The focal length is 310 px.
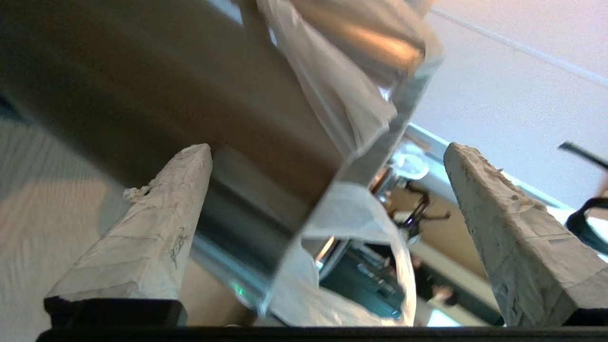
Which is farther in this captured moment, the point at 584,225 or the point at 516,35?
the point at 516,35

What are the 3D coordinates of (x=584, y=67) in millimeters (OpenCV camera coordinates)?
(794, -301, 870)

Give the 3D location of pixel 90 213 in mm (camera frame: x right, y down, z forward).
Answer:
(-301, 57, 426)

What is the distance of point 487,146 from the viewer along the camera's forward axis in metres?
0.941

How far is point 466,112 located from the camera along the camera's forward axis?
0.968 meters

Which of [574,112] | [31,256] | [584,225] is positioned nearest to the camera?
[31,256]

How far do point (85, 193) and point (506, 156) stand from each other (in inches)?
40.95

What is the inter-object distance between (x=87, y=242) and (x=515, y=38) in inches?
47.21

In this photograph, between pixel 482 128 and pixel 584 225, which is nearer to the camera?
pixel 584 225

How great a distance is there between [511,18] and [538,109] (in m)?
0.296

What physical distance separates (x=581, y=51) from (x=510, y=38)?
0.605 ft

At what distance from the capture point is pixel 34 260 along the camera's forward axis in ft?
1.287

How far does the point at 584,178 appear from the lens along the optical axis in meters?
0.865

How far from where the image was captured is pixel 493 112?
0.942 m

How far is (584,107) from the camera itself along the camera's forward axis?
0.869 meters

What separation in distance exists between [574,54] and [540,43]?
90 mm

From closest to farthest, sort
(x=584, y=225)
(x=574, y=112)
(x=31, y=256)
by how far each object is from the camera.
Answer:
(x=31, y=256), (x=584, y=225), (x=574, y=112)

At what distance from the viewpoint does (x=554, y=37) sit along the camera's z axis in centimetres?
89.9

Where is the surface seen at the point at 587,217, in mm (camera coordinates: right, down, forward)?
(540, 86, 584)

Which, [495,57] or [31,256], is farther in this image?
[495,57]

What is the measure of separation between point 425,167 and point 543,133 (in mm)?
442

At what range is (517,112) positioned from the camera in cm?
91.9

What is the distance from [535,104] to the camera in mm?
907
